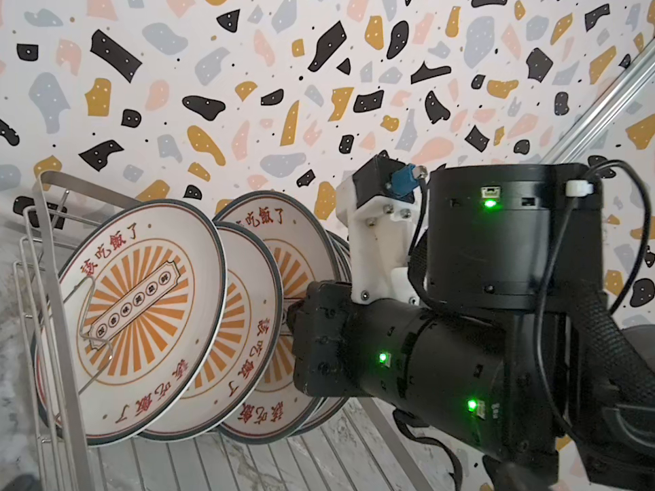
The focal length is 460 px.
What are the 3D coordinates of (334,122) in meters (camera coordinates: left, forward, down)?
(-0.006, 0.618, -0.153)

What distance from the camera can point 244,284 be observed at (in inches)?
15.03

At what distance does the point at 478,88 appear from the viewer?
69.9 centimetres

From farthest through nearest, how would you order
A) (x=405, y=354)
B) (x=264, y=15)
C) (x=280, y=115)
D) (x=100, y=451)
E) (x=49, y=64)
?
1. (x=280, y=115)
2. (x=264, y=15)
3. (x=49, y=64)
4. (x=100, y=451)
5. (x=405, y=354)

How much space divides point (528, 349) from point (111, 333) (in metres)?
0.281

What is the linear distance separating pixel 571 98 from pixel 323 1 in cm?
49.0

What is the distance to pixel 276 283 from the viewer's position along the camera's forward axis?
359 mm

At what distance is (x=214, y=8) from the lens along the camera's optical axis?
467 mm

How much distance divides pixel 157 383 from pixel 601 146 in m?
0.814

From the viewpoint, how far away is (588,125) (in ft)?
2.708

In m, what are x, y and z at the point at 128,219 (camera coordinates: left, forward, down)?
(0.172, 0.373, -0.020)

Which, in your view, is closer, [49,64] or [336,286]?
[336,286]

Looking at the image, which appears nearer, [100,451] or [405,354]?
[405,354]

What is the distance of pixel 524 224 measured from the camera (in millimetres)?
207

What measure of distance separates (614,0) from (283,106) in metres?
0.521

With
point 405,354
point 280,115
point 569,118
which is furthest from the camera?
point 569,118

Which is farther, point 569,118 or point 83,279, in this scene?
point 569,118

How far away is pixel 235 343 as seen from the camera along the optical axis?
14.14 inches

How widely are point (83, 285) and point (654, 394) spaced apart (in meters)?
0.372

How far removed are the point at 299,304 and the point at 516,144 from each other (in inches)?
23.10

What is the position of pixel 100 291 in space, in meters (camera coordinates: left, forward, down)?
(0.189, 0.358, 0.036)

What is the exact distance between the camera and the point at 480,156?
0.785 metres

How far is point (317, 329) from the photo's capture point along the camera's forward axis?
283 mm
